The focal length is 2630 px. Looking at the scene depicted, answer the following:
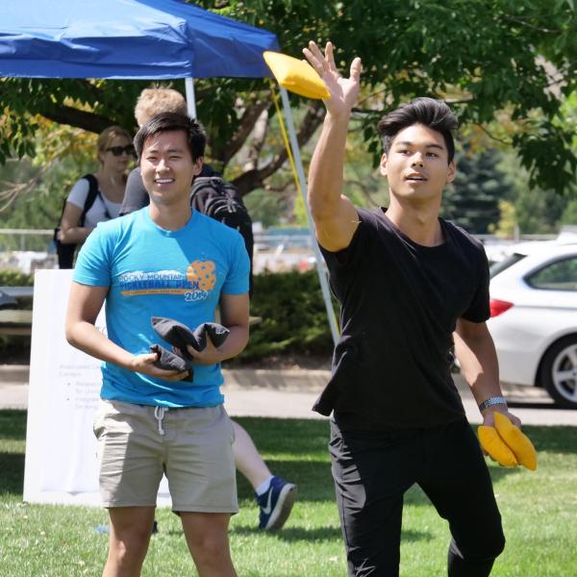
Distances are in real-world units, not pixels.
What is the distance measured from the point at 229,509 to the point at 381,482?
2.28ft

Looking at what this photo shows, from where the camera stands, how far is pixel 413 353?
743 cm

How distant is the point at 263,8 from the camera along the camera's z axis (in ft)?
60.9

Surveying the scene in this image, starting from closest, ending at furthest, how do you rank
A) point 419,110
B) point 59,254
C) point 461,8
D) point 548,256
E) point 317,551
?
1. point 419,110
2. point 317,551
3. point 59,254
4. point 461,8
5. point 548,256

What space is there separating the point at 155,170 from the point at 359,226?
1049 millimetres

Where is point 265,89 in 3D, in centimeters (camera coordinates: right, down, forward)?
(-19, -170, 2252)

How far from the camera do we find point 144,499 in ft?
26.1

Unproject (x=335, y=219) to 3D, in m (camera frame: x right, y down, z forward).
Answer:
(0.12, -0.18, 6.94)

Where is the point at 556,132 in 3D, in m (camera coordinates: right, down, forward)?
(2.24, -1.31, 22.03)

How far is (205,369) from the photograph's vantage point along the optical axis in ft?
26.2

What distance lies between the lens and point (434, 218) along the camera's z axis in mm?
7621

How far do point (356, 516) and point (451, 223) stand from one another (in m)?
1.20

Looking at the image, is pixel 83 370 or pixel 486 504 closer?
pixel 486 504

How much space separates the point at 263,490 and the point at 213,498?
15.7 feet

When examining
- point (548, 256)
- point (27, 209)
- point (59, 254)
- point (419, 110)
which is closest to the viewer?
point (419, 110)

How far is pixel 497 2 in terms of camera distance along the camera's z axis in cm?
1947

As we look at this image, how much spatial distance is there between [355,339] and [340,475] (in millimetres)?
425

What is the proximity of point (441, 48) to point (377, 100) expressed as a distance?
315 inches

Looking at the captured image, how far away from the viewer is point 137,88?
19.3 meters

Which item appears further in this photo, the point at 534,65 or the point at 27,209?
the point at 27,209

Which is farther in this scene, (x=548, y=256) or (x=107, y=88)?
(x=548, y=256)

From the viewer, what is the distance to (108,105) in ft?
69.7

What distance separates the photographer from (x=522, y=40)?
20.2 metres
